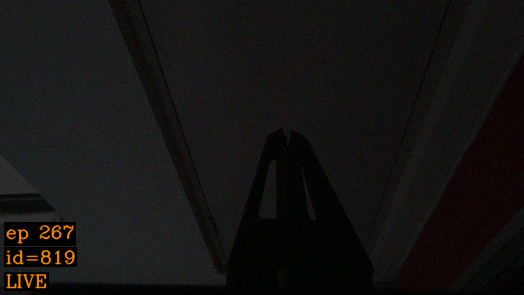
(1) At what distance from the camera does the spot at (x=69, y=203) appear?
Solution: 74.6cm.
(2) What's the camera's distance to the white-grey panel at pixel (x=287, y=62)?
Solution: 49.4cm.
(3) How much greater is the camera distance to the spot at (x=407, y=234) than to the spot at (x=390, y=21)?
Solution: 34.6cm.
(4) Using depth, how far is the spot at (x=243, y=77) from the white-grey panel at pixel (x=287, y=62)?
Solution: 8.9cm.
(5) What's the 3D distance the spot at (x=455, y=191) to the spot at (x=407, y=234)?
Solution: 23.8cm.
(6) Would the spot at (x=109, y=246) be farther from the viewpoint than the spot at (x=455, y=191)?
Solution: Yes.
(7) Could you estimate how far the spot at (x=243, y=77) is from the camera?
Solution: 51.5cm.
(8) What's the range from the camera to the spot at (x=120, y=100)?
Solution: 51.8cm.
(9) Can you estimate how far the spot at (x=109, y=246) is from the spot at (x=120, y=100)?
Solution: 62.5cm.
